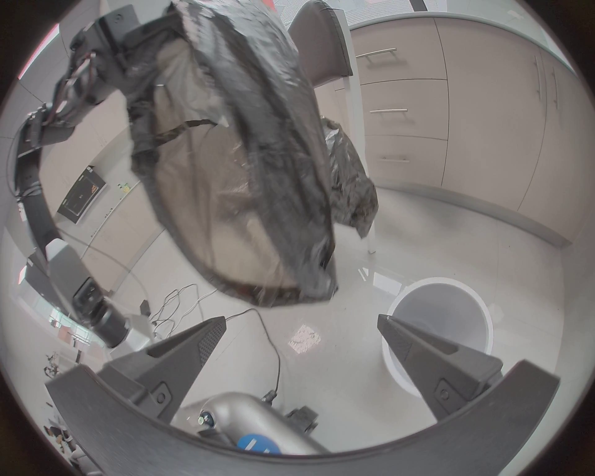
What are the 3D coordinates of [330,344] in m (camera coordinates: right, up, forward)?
(0.111, -0.352, 0.473)

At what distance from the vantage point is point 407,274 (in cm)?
51.5

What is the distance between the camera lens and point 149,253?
1.791 meters

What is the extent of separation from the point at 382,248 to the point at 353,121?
1.655 ft

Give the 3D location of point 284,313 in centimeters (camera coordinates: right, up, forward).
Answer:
(-5.1, -29.9, 60.7)

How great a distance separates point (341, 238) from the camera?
2.446ft

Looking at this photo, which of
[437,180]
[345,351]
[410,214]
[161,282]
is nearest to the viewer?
[345,351]

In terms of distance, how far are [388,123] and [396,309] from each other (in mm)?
681

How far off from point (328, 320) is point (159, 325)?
1.173m

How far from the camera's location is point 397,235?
634 millimetres

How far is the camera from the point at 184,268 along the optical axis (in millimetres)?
1143

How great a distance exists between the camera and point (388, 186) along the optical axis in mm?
809

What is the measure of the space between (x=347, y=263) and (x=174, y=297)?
3.927 ft

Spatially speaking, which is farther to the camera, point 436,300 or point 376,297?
point 376,297

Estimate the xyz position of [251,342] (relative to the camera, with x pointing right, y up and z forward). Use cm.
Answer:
(-18.6, -41.8, 56.7)

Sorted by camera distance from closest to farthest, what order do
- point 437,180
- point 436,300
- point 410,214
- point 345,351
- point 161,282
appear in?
point 436,300 < point 345,351 < point 437,180 < point 410,214 < point 161,282

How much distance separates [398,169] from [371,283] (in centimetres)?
54.2

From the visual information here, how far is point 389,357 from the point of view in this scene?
0.215 metres

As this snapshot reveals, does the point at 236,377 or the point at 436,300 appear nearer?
the point at 436,300

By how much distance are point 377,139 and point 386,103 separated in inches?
6.62

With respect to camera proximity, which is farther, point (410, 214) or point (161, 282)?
point (161, 282)

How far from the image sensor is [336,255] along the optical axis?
698 millimetres

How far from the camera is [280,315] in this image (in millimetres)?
607
